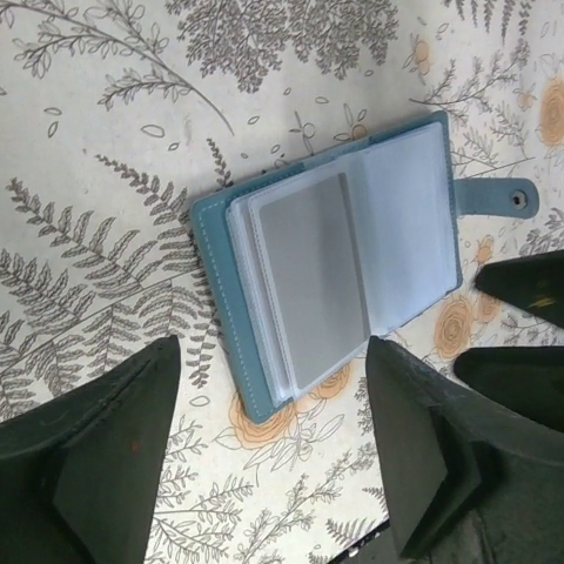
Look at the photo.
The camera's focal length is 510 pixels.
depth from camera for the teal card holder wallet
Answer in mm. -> 219 millimeters
